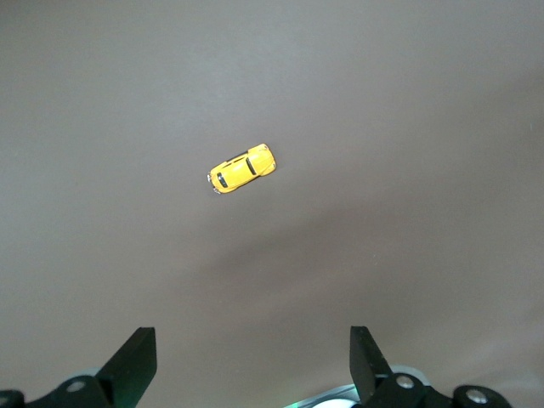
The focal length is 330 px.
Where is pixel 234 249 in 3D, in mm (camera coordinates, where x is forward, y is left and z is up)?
(575, 70, -73)

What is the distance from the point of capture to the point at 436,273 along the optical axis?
1.993 feet

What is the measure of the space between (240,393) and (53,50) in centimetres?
67.5

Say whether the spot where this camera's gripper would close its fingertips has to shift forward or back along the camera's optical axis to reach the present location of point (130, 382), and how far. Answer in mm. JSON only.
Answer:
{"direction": "back", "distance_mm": 40}

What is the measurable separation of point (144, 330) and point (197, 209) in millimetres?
412

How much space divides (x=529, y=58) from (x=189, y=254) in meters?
0.64

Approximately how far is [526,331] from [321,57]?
658mm

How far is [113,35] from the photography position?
0.48 m

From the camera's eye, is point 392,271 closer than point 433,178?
No

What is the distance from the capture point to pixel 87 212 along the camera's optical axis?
543mm

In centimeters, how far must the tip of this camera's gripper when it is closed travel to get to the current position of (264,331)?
48.4

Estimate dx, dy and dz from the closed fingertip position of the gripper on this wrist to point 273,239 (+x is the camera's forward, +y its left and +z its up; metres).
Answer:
(0.410, -0.008, 0.007)

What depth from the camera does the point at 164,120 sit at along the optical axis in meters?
0.52

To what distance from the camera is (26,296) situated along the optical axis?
1.876 feet

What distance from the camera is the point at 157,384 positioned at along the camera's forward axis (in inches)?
24.87

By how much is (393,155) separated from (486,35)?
22.8 centimetres

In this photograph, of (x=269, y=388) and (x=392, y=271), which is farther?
(x=269, y=388)

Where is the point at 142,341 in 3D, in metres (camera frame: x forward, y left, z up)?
(0.135, 0.055, -0.055)

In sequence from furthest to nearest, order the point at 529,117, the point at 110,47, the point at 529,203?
the point at 529,203 > the point at 529,117 > the point at 110,47

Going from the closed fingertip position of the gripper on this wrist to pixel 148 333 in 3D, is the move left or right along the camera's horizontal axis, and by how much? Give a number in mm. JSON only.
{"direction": "left", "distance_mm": 48}

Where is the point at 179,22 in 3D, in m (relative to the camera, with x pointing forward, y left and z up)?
(0.482, 0.140, 0.273)

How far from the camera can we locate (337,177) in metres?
0.55

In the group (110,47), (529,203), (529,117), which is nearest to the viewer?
(110,47)

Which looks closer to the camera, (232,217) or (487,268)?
(232,217)

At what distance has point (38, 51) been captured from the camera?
1.577ft

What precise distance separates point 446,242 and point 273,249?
0.32 meters

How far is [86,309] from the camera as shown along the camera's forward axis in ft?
1.92
